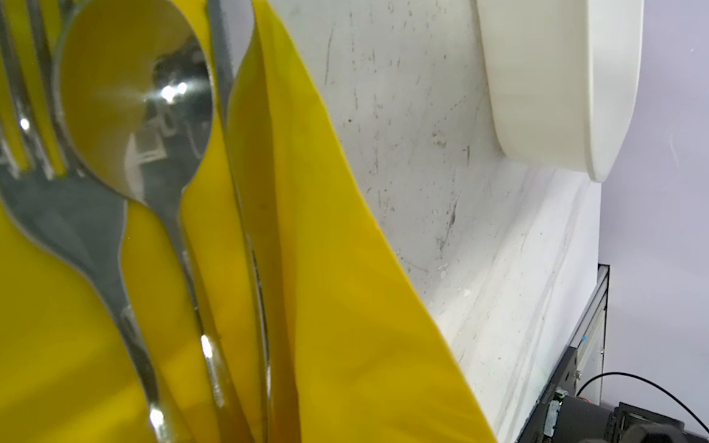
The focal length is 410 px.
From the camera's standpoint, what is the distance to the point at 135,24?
10.2 centimetres

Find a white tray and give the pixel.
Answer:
(557, 38)

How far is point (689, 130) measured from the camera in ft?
1.640

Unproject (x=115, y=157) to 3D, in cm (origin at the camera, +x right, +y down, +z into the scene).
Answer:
(-5.5, -1.4, 10.7)

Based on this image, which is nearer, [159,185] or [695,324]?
[159,185]

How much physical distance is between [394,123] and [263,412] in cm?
12.4

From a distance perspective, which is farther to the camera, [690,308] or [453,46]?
[690,308]

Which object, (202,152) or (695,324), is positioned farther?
(695,324)

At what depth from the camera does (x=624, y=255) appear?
0.608m

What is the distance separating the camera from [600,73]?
32.2 centimetres

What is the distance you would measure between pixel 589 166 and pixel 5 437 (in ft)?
0.842

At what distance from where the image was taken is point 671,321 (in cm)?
59.5

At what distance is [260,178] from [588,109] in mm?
173

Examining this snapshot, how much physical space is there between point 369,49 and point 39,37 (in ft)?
0.356

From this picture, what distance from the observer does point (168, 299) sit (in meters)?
0.123

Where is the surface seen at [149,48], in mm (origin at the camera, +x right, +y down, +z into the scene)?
(-46, -37, 105)

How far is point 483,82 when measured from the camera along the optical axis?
250 mm

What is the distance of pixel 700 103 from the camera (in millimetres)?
482
